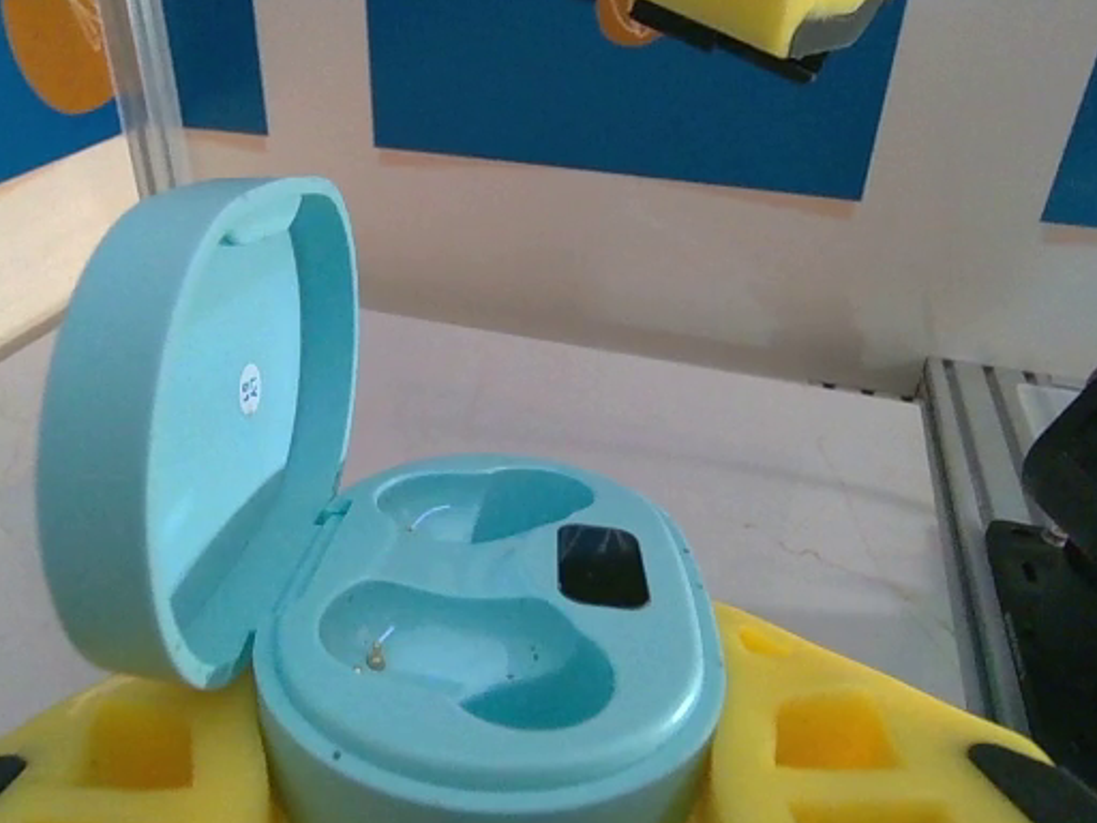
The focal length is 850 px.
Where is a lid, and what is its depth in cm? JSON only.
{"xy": [202, 382], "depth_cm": 7.8}
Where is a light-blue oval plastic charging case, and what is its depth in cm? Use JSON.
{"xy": [476, 637], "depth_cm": 7.4}
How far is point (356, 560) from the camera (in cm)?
7.9
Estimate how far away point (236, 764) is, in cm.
6.2
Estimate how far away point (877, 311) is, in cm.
68.7
